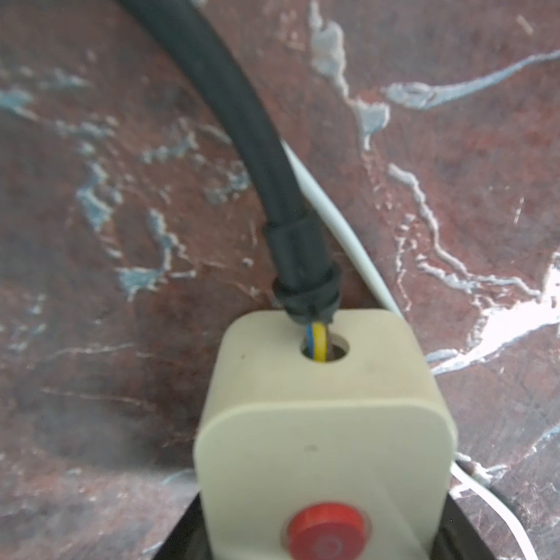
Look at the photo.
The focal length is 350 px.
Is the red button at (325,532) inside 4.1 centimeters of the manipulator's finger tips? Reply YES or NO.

YES

